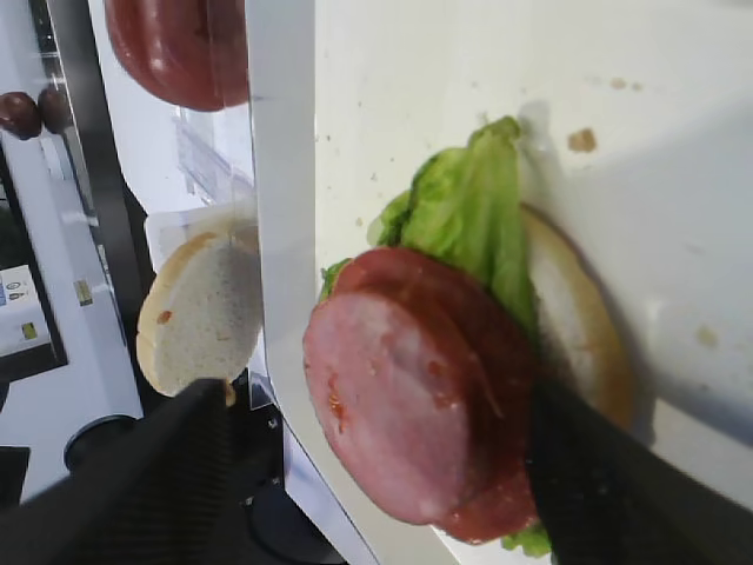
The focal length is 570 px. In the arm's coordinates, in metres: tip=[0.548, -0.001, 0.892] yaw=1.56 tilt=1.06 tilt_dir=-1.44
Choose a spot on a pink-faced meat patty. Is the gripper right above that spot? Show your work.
Pink-faced meat patty: at (393, 412)
Where the gripper would land: (437, 399)
Gap right in the image ~ -0.012 m
Gap up in the image ~ -0.011 m
Image right, in the arm's axes = (cos(yaw), sin(yaw)) = (cos(1.56), sin(1.56)) = (0.011, 1.000)
Image up, in the arm's axes = (-sin(yaw), cos(yaw)) = (-1.000, 0.011)
Move = gap right * image right + gap up * image up = -0.012 * (0.011, 1.000) + (-0.011) * (-1.000, 0.011) = (0.011, -0.012) m
Target = tip + move = (0.548, -0.001) + (0.011, -0.012) = (0.559, -0.013) m
Length of the move = sqrt(0.011**2 + (-0.012)**2) = 0.016 m
Lined up (within 0.02 m)? 0.016 < 0.02, so yes
